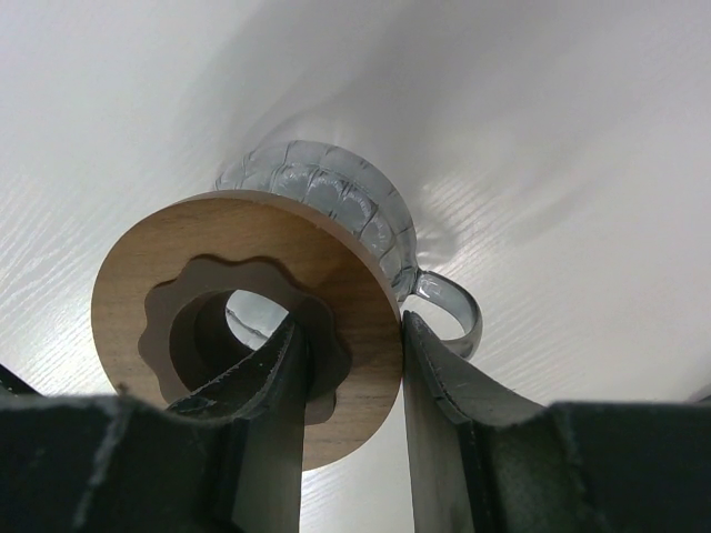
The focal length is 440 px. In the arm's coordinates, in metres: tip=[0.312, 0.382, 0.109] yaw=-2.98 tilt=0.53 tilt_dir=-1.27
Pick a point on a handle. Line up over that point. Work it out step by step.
Handle: at (433, 288)
Going straight down, the gripper lands at: (357, 318)
Offset right in the image ≈ 0.031 m
Offset up in the image ≈ -0.014 m (measured in the arm's xy plane; from this camera angle, the point appears above the landing spot)
Image right, in the arm's axes = (cos(yaw), sin(yaw)) = (cos(-2.98), sin(-2.98)) = (-0.987, -0.161)
Image up, in the arm's axes = (-sin(yaw), cos(yaw)) = (0.161, -0.987)
Move = offset right * image right + offset up * image up = 0.031 * (-0.987, -0.161) + (-0.014) * (0.161, -0.987) = (-0.033, 0.009) m
Target = tip + move = (0.312, 0.382) + (-0.033, 0.009) = (0.279, 0.391) m
Distance to move = sqrt((-0.033)^2 + 0.009^2) = 0.034 m
Lined up to begin with (within 0.02 m)? 0.034 >= 0.02, so no
